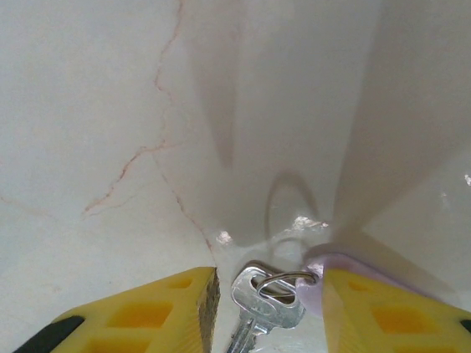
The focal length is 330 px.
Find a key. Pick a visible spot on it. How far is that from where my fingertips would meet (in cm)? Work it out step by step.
Where the fingertips would meet: at (270, 283), depth ≈ 9.4 cm
Key: at (263, 313), depth ≈ 11.0 cm
Ahead = object depth − fingertip depth = 11.0 − 9.4 = 1.6 cm
Right of the fingertips ≈ -0.2 cm
Down from the fingertips ≈ 1.6 cm
Distance = √(ahead² + right² + down²) = √(1.6² + (-0.2)² + 1.6²) = 2.3 cm
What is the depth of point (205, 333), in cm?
8.1
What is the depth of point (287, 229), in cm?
9.6
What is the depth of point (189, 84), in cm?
8.5
